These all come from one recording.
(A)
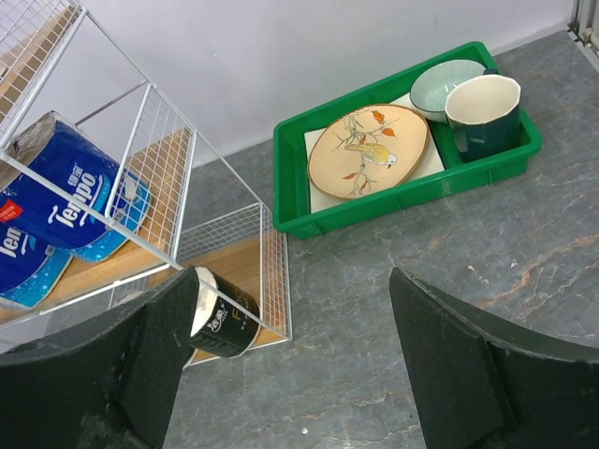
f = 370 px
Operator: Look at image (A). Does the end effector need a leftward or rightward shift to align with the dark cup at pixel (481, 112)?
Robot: Right.
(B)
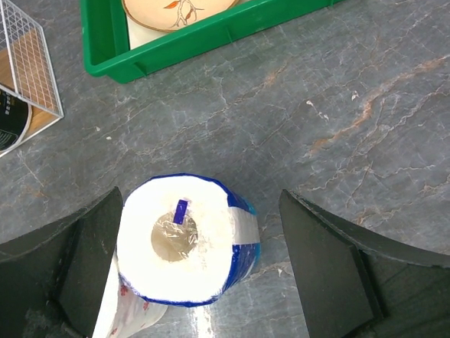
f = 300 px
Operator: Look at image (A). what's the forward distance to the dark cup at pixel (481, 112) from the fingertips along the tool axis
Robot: 316mm.
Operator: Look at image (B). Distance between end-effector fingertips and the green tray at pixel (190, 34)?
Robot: 252mm.
